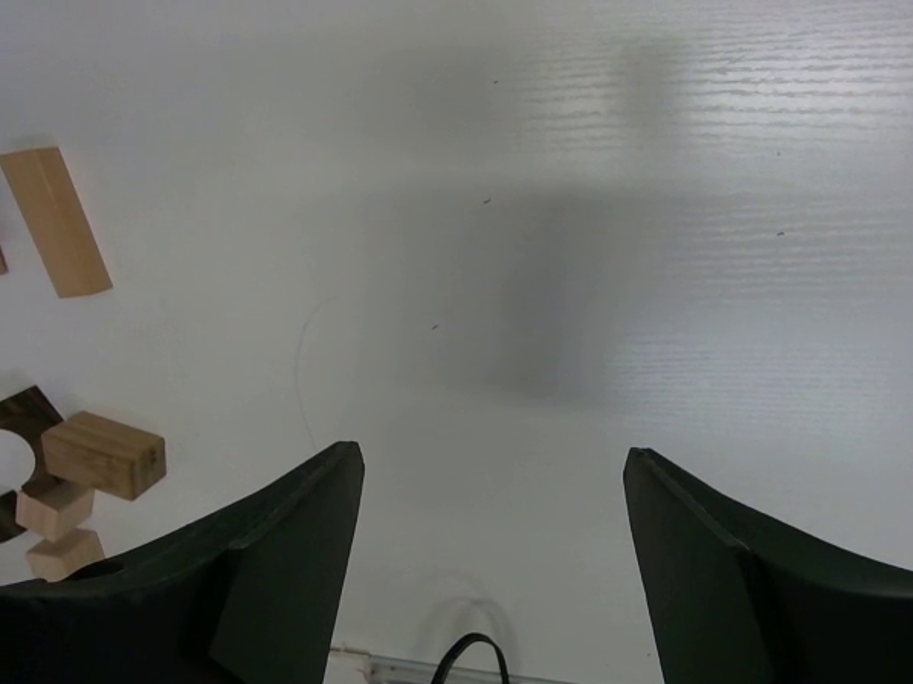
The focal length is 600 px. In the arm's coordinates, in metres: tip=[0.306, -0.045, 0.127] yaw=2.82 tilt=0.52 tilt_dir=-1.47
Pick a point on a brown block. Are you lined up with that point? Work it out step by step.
Brown block: pixel (38, 176)
Where the gripper would land: (561, 306)
Offset right in the picture: about -0.262 m
Offset up in the picture: about 0.057 m
Picture right, in the arm's axes = (cos(yaw), sin(yaw)) = (cos(2.82), sin(2.82)) = (-0.949, 0.316)
Picture up, in the arm's axes = (-sin(yaw), cos(yaw)) = (-0.316, -0.949)
Move = offset right * picture right + offset up * picture up = -0.262 * (-0.949, 0.316) + 0.057 * (-0.316, -0.949) = (0.231, -0.137) m
New position = tip + move = (0.306, -0.045) + (0.231, -0.137) = (0.537, -0.182) m
Length of the move = sqrt(0.231^2 + (-0.137)^2) = 0.269 m
Lined up (within 0.02 m)? 0.269 >= 0.02, so no
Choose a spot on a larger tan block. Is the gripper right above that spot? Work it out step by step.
Larger tan block: pixel (52, 561)
Where the gripper would land: (561, 306)
Offset right in the picture: about -0.333 m
Offset up in the picture: about -0.188 m
Picture right, in the arm's axes = (cos(yaw), sin(yaw)) = (cos(2.82), sin(2.82)) = (-0.949, 0.316)
Picture up, in the arm's axes = (-sin(yaw), cos(yaw)) = (-0.316, -0.949)
Move = offset right * picture right + offset up * picture up = -0.333 * (-0.949, 0.316) + (-0.188) * (-0.316, -0.949) = (0.375, 0.073) m
New position = tip + move = (0.306, -0.045) + (0.375, 0.073) = (0.681, 0.028) m
Length of the move = sqrt(0.375^2 + 0.073^2) = 0.382 m
Lined up (within 0.02 m)? 0.382 >= 0.02, so no
